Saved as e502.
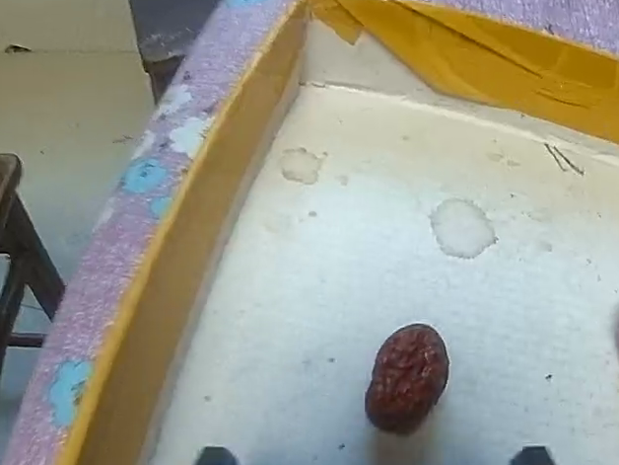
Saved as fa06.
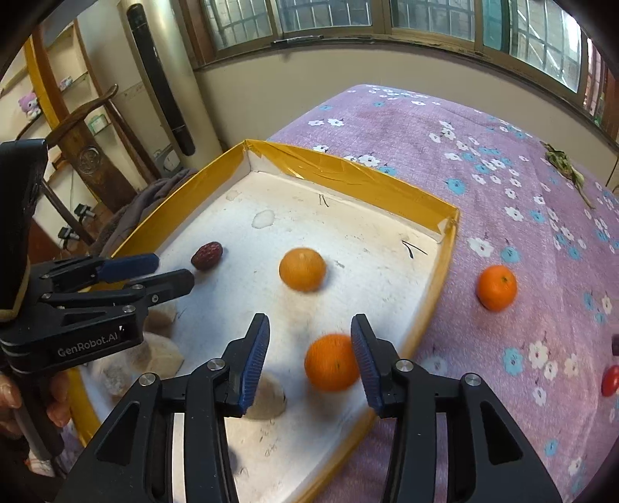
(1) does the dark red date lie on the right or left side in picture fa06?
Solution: left
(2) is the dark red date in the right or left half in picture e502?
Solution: right
